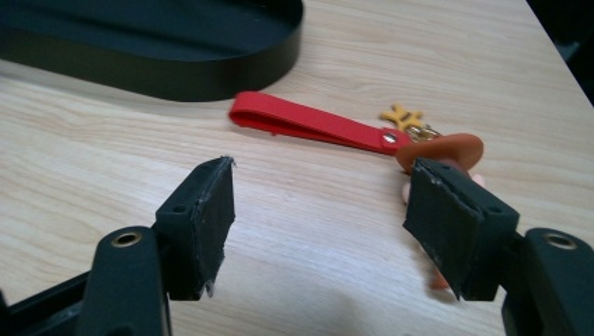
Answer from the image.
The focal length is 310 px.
[request] camera to the point at (164, 37) distance pls
Measure in centimetres.
[reply] The depth is 23.7 centimeters.
[request] What's the straight distance from the point at (523, 270) over to the point at (164, 37) (centimetres)?
[reply] Approximately 26.2 centimeters.
[request] Q: distance between the point at (37, 108) and the point at (51, 48) (centimetres)?
[reply] They're about 3.9 centimeters apart.
[request] Given the point at (128, 41) and the point at (185, 119), return the one farther from the camera.
[reply] It's the point at (128, 41).
[request] Distance from the point at (185, 119) to the point at (430, 220) (centimetres)?
[reply] It comes to 15.1 centimeters.
[request] Which is farther from the spot the photo was taken from, the point at (430, 220) or the point at (37, 108)?
[reply] The point at (37, 108), I'd say.
[request] Quick one: depth of the point at (51, 48) (centimetres)?
[reply] The depth is 18.5 centimeters.
